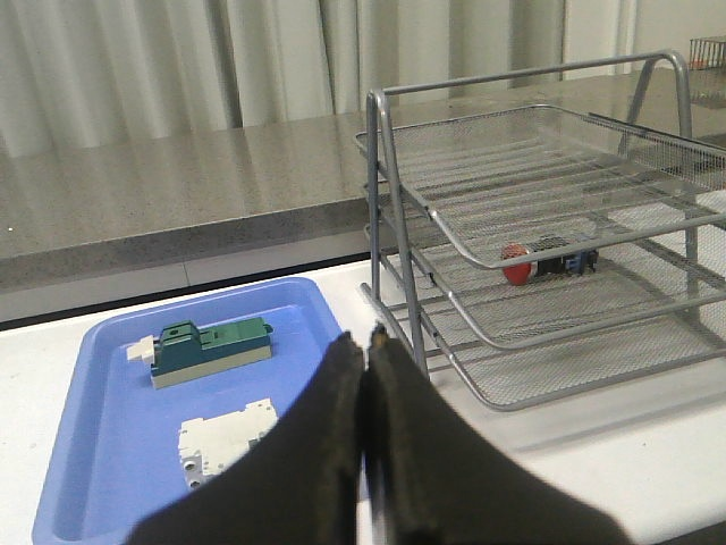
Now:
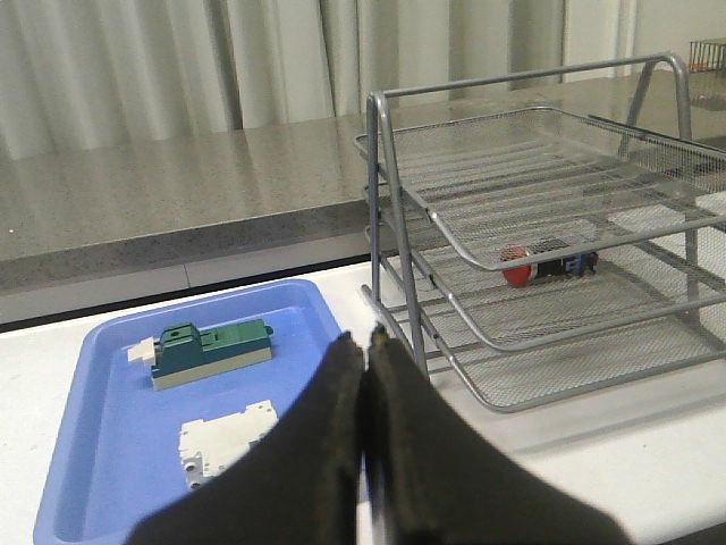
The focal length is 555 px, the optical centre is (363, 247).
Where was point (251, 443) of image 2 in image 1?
[250, 442]
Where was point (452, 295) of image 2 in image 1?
[451, 293]
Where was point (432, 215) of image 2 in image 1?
[432, 213]
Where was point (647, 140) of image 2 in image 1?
[647, 138]
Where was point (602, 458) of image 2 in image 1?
[602, 456]
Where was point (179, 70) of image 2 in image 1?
[178, 68]
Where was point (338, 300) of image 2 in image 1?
[338, 298]
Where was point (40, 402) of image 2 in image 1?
[39, 401]
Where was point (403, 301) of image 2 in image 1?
[402, 299]
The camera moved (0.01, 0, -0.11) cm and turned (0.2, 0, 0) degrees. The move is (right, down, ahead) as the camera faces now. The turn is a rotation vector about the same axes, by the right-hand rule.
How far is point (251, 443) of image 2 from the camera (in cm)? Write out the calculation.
Match in image 1: (250, 442)
Lens distortion: small
Corrected for the turn = (250, 442) rotated by (-0.2, 0, 0) degrees = (250, 444)
Shift in x = 250 - 251 = -1 px, too small to triangulate
Depth by eye ≈ 43.2 cm
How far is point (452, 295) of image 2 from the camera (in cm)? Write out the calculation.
Match in image 1: (451, 293)
Lens distortion: small
Corrected for the turn = (451, 293) rotated by (-0.2, 0, 0) degrees = (451, 295)
Shift in x = 451 - 452 = -1 px, too small to triangulate
Depth by eye ≈ 42.0 cm
